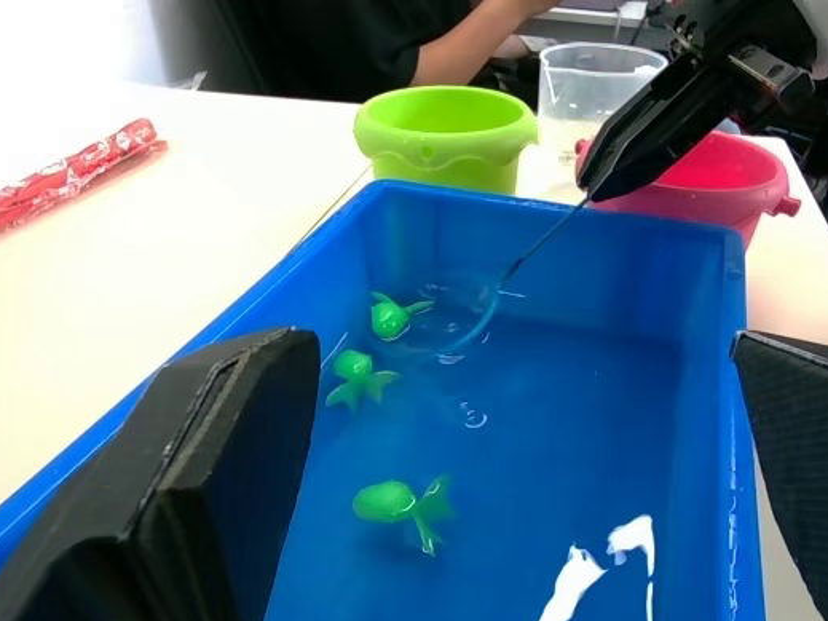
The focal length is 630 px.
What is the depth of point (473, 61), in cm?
97.6
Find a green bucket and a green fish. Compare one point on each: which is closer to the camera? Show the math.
Green bucket: at (417, 136), depth ≈ 35.2 cm
Green fish: at (388, 502), depth ≈ 22.7 cm
Depths: 22.7 < 35.2
Closer: green fish
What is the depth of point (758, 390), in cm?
9.2
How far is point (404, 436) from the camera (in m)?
0.275
